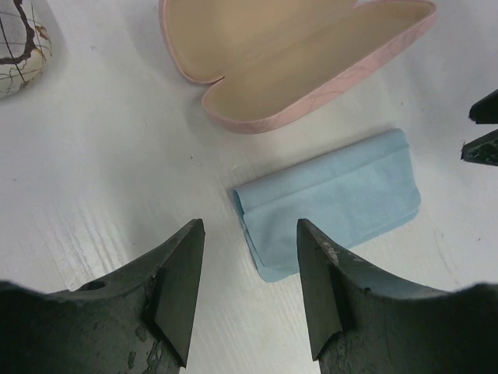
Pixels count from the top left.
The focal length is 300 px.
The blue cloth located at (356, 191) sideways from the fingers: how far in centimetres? 7.5 centimeters to the right
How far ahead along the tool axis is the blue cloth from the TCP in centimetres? 5.2 centimeters
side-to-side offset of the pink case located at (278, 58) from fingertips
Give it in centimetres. 2.0 centimeters to the right
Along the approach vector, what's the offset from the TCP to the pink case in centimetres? 10.8 centimeters
